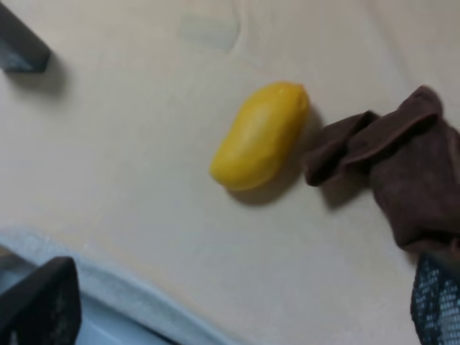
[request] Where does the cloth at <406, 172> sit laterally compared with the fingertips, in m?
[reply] right 0.147 metres
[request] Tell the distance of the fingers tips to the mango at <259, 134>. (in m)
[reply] roughly 0.282 metres
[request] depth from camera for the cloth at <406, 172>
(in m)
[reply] roughly 0.360 metres
